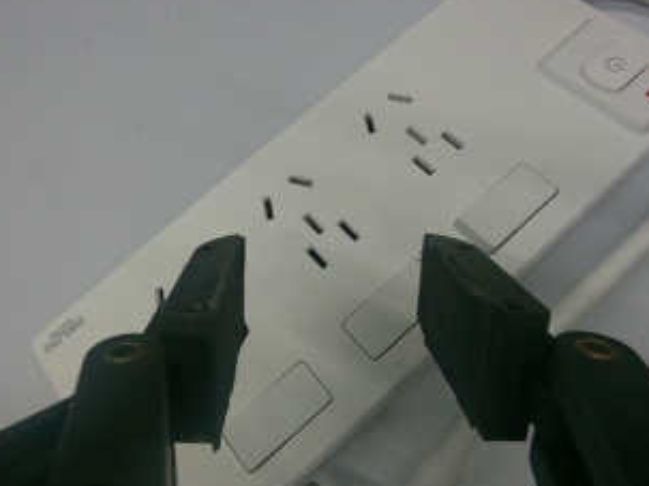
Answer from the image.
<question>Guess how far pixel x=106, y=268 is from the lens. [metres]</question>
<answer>The camera is 0.174 m from pixel x=106, y=268.</answer>
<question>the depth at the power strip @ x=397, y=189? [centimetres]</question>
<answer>Looks like 14.4 cm.</answer>
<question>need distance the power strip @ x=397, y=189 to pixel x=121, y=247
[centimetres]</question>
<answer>About 10.8 cm apart.</answer>
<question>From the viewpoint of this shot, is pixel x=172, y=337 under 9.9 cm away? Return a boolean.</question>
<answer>true</answer>
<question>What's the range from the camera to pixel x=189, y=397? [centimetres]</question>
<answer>It's about 7.1 cm away.</answer>
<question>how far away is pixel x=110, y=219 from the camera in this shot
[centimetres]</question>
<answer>It's 18.2 cm away.</answer>
